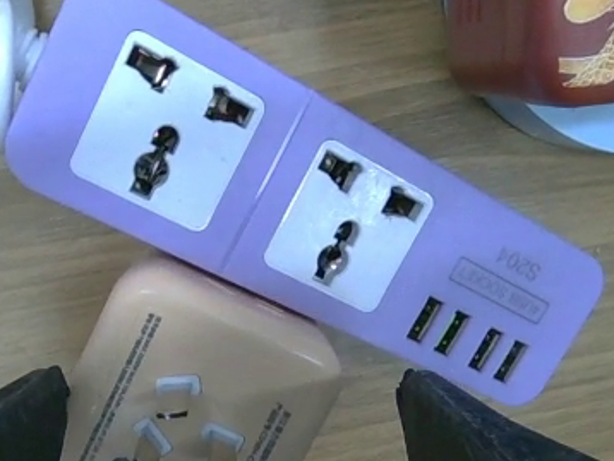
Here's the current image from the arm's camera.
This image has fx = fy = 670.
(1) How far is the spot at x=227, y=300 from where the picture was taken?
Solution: about 15.1 centimeters
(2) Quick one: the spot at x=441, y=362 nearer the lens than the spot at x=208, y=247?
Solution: no
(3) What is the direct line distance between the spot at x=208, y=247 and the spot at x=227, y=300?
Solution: about 1.5 centimeters
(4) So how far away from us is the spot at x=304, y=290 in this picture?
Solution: about 16.8 centimeters
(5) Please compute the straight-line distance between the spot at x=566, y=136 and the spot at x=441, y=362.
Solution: about 6.9 centimeters
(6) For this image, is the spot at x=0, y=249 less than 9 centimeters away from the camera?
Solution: no
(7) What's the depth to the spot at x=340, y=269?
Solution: about 16.9 centimeters
